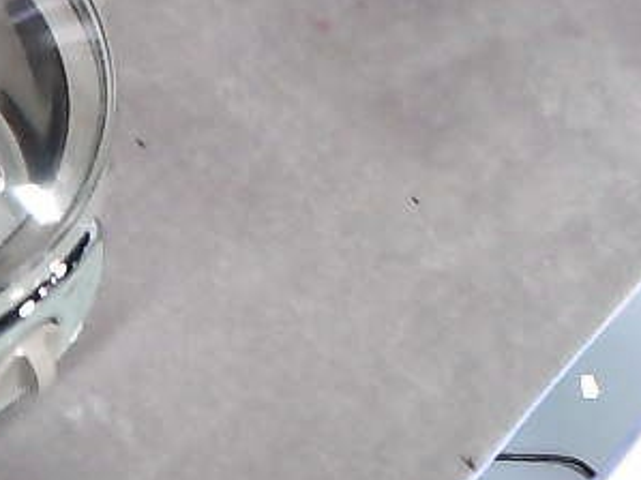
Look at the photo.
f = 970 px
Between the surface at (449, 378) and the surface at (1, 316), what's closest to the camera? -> surface at (1, 316)
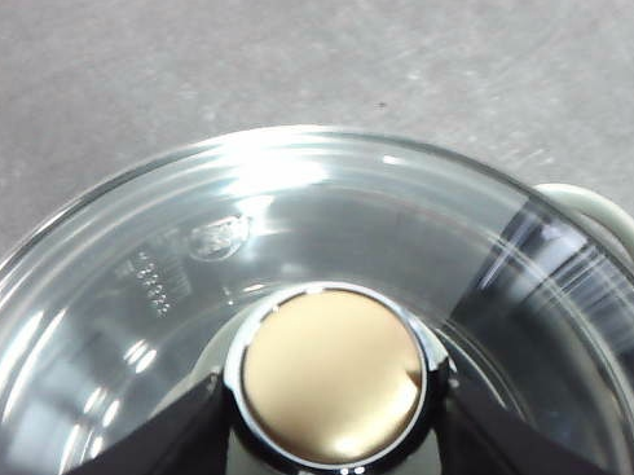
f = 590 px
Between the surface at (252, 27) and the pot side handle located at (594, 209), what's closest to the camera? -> pot side handle located at (594, 209)
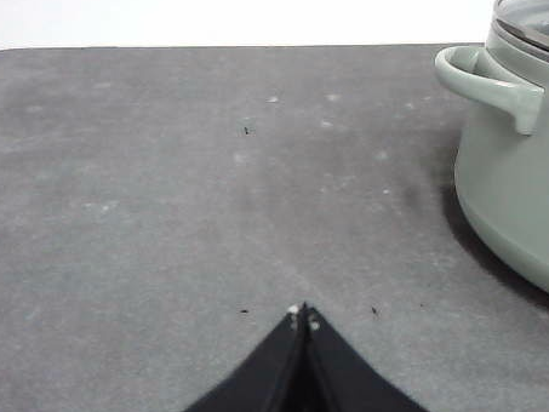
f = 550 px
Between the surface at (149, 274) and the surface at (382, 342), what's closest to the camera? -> surface at (382, 342)
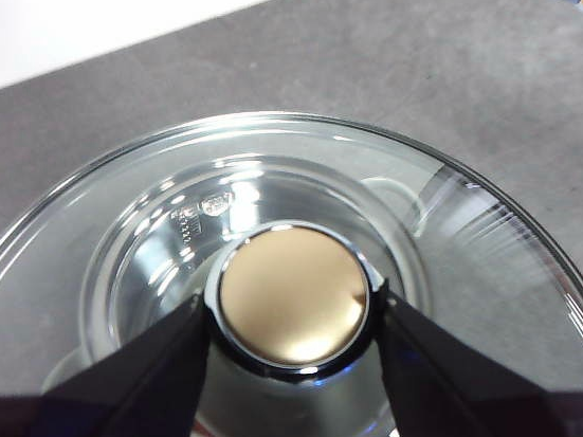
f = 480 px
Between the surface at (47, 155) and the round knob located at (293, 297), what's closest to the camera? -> round knob located at (293, 297)
